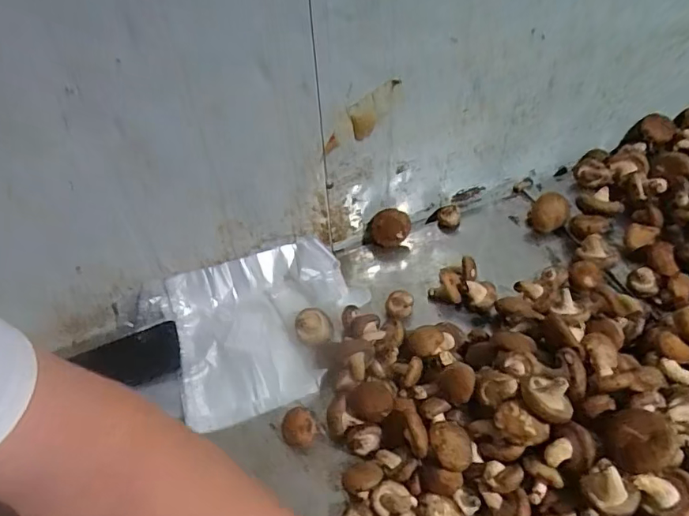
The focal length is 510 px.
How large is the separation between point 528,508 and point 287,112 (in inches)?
18.58

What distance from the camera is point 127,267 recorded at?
2.013 ft

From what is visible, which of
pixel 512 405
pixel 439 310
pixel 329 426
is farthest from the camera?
pixel 439 310

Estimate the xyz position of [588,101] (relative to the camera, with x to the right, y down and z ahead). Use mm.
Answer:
(340, -219, 707)

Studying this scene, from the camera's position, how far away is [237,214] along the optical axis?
0.640 metres

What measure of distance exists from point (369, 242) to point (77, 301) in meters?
0.395

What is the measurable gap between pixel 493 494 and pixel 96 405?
0.377 m

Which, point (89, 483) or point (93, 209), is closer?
point (89, 483)

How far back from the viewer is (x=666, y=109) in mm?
755

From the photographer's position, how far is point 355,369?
59.2 cm

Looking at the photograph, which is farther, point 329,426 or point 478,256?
point 478,256

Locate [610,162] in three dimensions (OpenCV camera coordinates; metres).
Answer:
(0.393, -0.142, 0.748)

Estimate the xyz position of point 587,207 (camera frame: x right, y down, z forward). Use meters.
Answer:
(0.342, -0.071, 0.713)

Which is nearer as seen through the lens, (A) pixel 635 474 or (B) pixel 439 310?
(A) pixel 635 474

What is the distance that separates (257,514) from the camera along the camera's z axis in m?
0.342

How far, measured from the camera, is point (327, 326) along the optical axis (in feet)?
2.166

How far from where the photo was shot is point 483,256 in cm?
77.6

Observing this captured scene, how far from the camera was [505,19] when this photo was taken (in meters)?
0.560

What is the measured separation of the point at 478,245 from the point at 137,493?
59.5 cm

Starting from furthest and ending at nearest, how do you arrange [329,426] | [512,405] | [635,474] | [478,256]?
[478,256] → [329,426] → [512,405] → [635,474]

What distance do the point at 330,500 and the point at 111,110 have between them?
1.485ft

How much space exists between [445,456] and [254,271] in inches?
13.66

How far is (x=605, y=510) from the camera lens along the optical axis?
45.2cm
